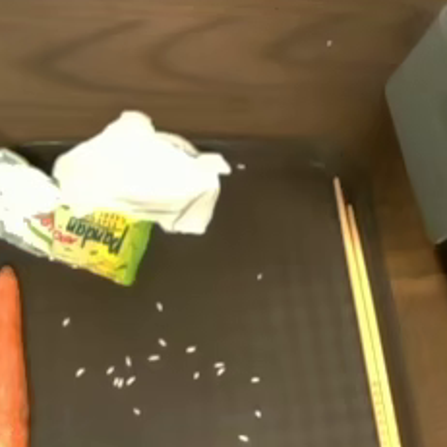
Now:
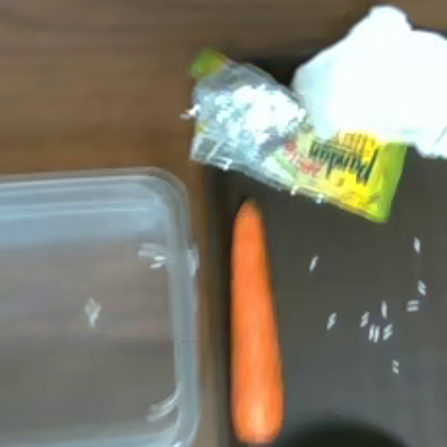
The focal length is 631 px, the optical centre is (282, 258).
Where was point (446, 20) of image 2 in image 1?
[192, 126]
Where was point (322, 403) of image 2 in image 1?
[68, 446]
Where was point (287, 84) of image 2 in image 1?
[46, 168]
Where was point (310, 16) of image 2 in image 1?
[77, 116]
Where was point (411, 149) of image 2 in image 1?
[155, 227]
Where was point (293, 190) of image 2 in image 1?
[51, 257]
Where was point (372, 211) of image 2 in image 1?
[121, 276]
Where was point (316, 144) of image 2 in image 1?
[73, 219]
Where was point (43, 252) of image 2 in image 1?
out of view
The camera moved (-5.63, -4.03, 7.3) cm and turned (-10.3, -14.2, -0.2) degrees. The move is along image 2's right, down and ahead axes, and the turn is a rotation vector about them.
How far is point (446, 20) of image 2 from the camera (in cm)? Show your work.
Match in image 1: (192, 126)
Lens distortion: small
Without the rotation = (192, 126) rotated by (10.3, 14.2, 0.2) degrees = (350, 2)
Disparity in x = 350 − 446 = -96 px
Pixels from centre = 350 − 282 = 68 px
Depth = (focal length × move right − pixels from centre × move ahead) / disparity = (631 × (-5.63) − 68 × 7.3) / (-96) = (-3552.53 − 496.4) / (-96) = -4048.93 / (-96) = 42.2 cm
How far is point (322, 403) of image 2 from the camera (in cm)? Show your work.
Match in image 1: (68, 446)
Lens distortion: small
Without the rotation = (68, 446) rotated by (10.3, 14.2, 0.2) degrees = (236, 321)
Disparity in x = 236 − 322 = -86 px
Pixels from centre = 236 − 282 = -46 px
Depth = (focal length × move right − pixels from centre × move ahead) / disparity = (631 × (-5.63) − (-46) × 7.3) / (-86) = (-3552.53 − (-335.8)) / (-86) = -3216.73 / (-86) = 37.4 cm
